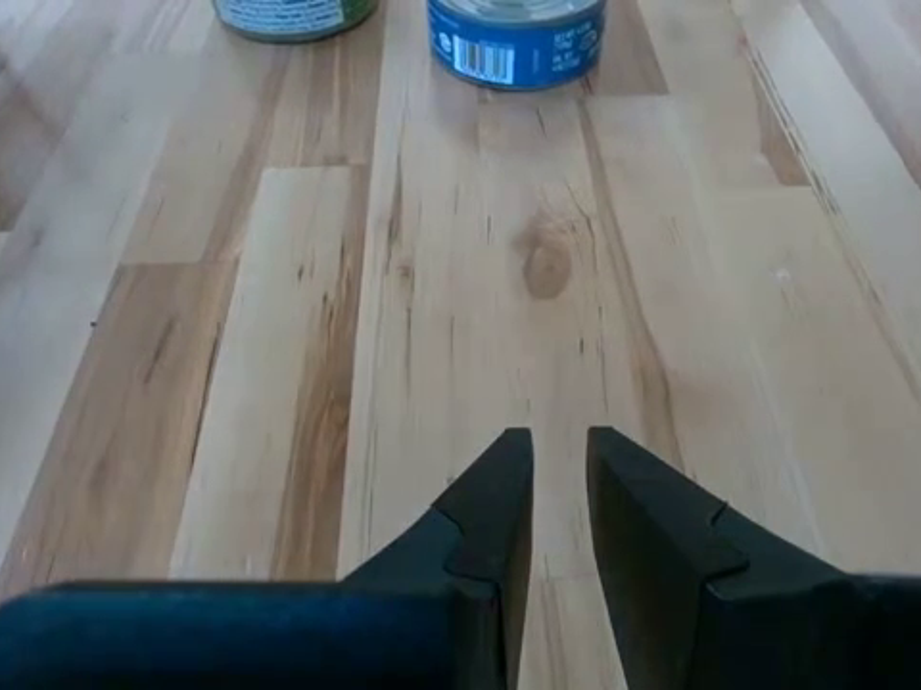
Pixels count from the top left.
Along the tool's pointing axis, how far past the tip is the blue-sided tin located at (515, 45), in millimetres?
195 millimetres
